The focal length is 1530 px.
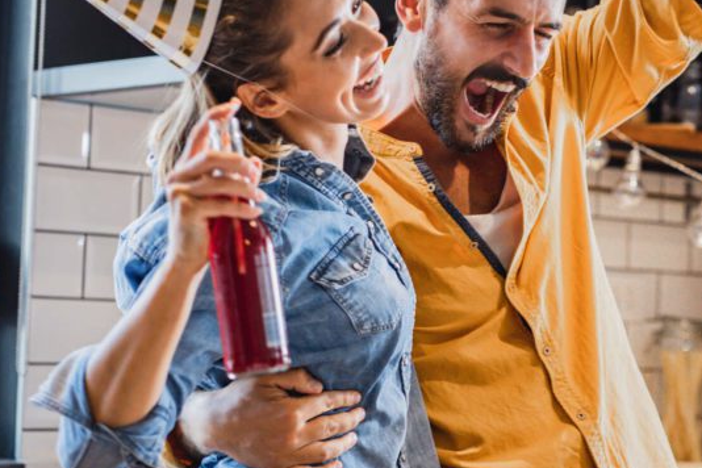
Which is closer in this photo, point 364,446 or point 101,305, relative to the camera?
point 364,446

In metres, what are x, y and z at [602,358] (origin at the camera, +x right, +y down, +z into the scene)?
(0.27, 0.13, 1.62)

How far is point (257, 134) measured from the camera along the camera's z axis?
4.20 ft

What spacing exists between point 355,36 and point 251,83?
93 millimetres

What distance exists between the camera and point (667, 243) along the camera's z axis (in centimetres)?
365

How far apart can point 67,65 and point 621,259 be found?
5.13 ft

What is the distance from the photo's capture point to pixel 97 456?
115 centimetres

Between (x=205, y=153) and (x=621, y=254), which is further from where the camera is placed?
(x=621, y=254)

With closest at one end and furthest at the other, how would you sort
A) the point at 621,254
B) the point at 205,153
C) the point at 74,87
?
the point at 205,153, the point at 74,87, the point at 621,254

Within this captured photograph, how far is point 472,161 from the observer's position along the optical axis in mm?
1704

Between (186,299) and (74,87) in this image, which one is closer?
(186,299)

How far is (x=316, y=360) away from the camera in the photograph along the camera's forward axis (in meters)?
1.30

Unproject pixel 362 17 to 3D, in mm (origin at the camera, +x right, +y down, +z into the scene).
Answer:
(10, -182, 1293)

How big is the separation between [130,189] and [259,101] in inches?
55.7

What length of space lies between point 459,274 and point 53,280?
1.14 m

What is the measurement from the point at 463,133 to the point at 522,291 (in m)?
0.19

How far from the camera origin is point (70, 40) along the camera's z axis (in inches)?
96.1

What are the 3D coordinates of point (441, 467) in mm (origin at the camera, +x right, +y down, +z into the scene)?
(91, 236, 1545)

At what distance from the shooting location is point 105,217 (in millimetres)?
2610

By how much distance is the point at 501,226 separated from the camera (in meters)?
1.64

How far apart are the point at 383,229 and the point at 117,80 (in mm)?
951

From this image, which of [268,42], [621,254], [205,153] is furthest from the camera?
[621,254]

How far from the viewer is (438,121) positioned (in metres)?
1.67
